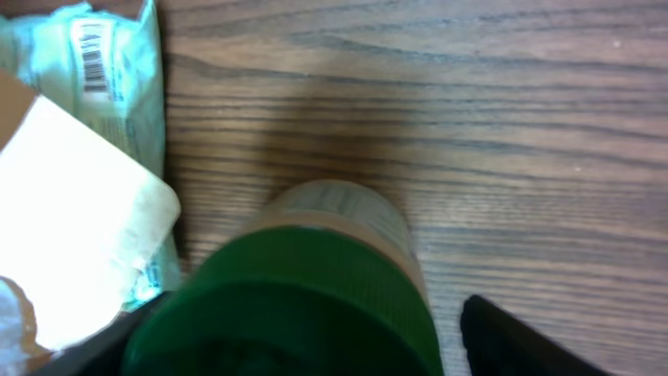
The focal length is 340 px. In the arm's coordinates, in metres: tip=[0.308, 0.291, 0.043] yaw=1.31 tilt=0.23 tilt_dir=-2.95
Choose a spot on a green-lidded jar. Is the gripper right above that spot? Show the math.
Green-lidded jar: pixel (303, 303)
Going straight down, the gripper lands at: (343, 243)
Offset right in the image: about -0.002 m
Offset up in the image: about 0.021 m (measured in the arm's xy plane; from this camera angle, the point appears below the landing spot)
Image right, in the arm's axes = (cos(yaw), sin(yaw)) = (cos(1.31), sin(1.31)) = (0.258, 0.966)
Image up, in the arm's axes = (-sin(yaw), cos(yaw)) = (-0.966, 0.258)
Move = offset right * image right + offset up * image up = -0.002 * (0.258, 0.966) + 0.021 * (-0.966, 0.258) = (-0.021, 0.003) m
Target = tip + move = (0.308, 0.291) + (-0.021, 0.003) = (0.287, 0.294) m
Distance to move = sqrt((-0.021)^2 + 0.003^2) = 0.021 m
Lined up (within 0.02 m)? 0.021 >= 0.02, so no
